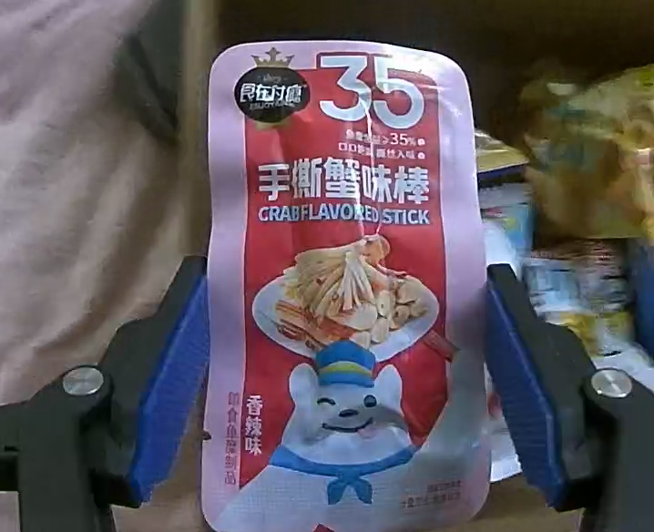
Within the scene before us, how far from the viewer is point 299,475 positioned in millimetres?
110

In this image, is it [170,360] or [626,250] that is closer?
[170,360]

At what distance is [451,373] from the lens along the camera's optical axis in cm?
11.4

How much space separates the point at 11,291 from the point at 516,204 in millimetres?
222

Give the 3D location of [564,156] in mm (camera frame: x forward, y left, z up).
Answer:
(192, -88, 38)

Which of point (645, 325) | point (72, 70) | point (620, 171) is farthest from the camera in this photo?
point (72, 70)

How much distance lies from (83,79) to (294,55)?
0.683 ft

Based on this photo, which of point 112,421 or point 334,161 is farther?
point 334,161

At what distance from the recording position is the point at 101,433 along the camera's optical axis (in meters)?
0.077

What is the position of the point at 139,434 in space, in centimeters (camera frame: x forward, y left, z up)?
(7.7, 2.7, -2.6)

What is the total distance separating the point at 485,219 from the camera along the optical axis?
0.588 feet

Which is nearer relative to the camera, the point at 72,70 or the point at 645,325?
the point at 645,325

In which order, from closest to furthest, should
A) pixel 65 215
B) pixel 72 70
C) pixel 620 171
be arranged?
1. pixel 620 171
2. pixel 65 215
3. pixel 72 70

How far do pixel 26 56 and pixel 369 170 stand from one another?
0.266 m

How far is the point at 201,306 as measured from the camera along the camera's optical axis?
109 millimetres

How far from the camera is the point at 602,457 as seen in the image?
0.071m

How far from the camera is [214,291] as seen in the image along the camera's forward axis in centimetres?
11.4

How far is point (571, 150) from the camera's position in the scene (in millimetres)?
189

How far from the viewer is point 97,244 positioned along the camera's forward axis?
248 mm

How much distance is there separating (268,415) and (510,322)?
0.166 feet

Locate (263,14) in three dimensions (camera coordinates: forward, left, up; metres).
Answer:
(0.185, 0.023, 0.089)

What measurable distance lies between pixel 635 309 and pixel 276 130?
17.6 centimetres

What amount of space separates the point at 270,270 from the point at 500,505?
0.116 m
